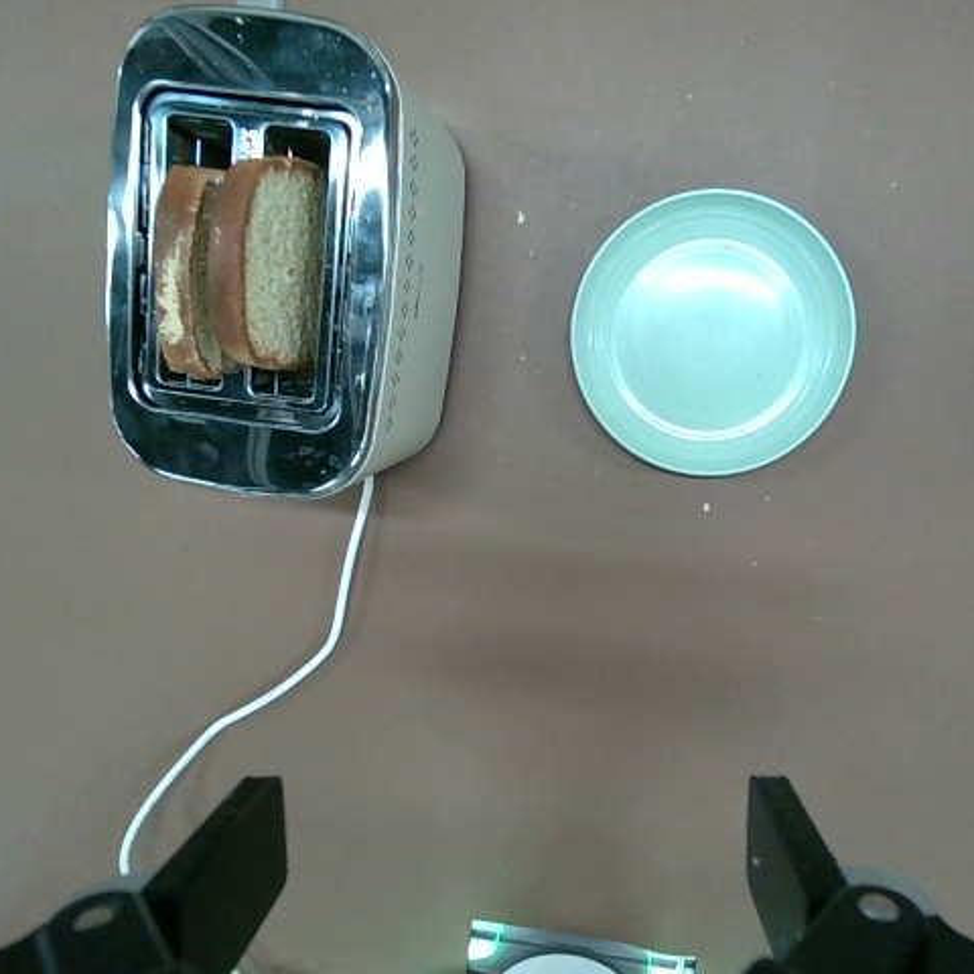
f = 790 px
- lateral move to align with the bread seen at (240, 266) (centimetres; positive means right): -14.5
- Wrist camera up/down from the gripper's centerline toward the bread seen at (240, 266): up
- end effector to the bread seen at (240, 266) axial (centimetres): 21.8
